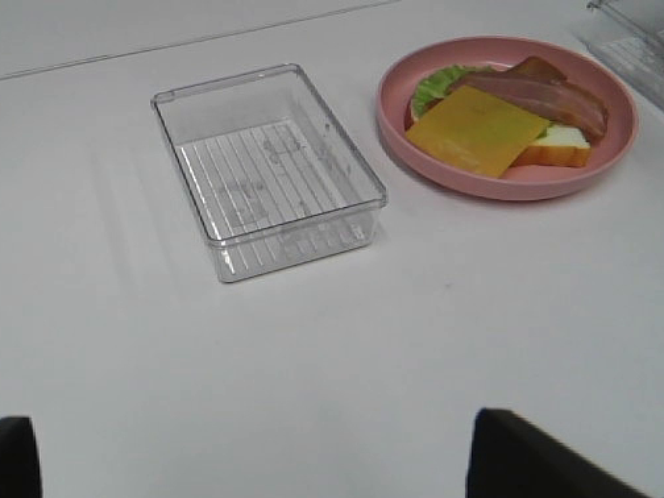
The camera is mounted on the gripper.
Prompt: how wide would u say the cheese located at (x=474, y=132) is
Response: 82 mm

